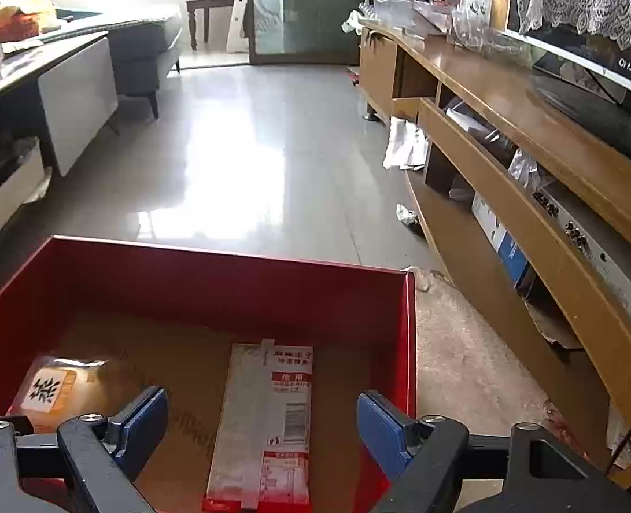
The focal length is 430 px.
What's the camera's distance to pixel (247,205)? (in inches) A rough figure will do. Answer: 39
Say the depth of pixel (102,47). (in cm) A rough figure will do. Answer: 113
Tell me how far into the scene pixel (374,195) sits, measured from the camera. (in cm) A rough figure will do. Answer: 106
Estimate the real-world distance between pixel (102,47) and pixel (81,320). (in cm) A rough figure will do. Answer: 119
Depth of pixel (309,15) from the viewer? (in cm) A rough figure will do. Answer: 226
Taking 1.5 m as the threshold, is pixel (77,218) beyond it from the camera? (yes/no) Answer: no
